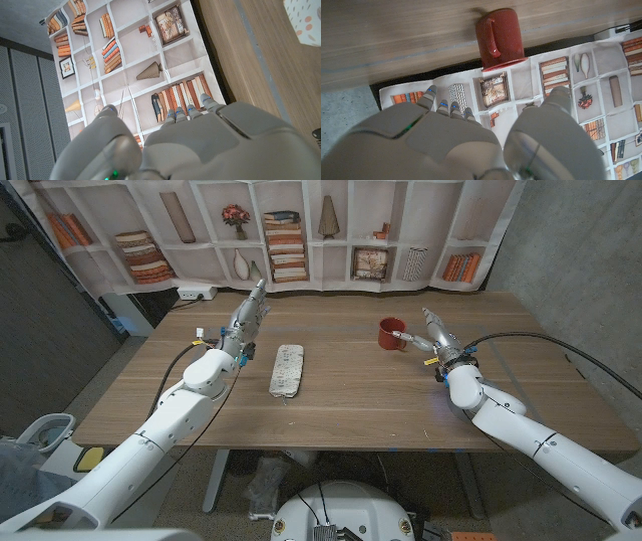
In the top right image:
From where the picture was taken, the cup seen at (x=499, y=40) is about 17.7 cm away.
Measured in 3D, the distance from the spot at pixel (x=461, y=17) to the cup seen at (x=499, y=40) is 6.8 cm.
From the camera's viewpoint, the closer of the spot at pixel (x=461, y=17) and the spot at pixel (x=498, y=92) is the spot at pixel (x=461, y=17).
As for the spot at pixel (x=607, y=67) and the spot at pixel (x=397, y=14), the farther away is the spot at pixel (x=607, y=67).
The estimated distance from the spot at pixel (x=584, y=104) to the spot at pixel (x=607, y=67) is 23.8 cm.
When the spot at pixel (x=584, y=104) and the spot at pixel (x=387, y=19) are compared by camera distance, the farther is the spot at pixel (x=584, y=104).
